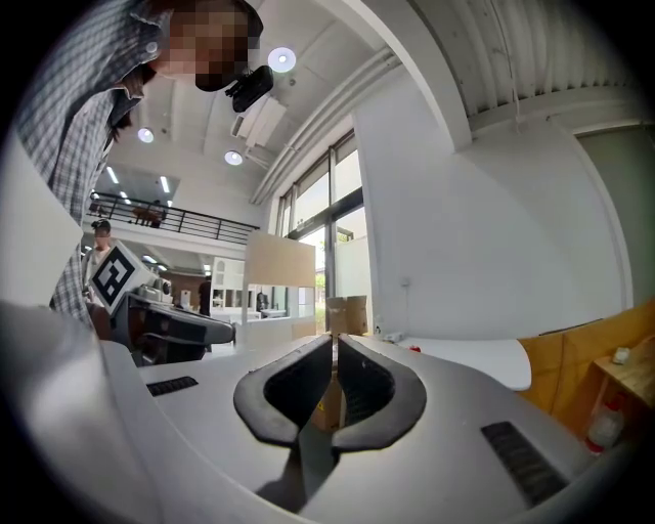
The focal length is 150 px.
please estimate depth for pixel <239, 221>
Options: 1.96 m | 3.10 m | 4.91 m | 7.78 m
4.91 m
please estimate depth for pixel <473, 197>
Options: 0.43 m | 0.29 m | 0.96 m | 0.64 m
0.96 m
please estimate depth for pixel <272, 343>
Options: 1.65 m | 3.27 m
1.65 m
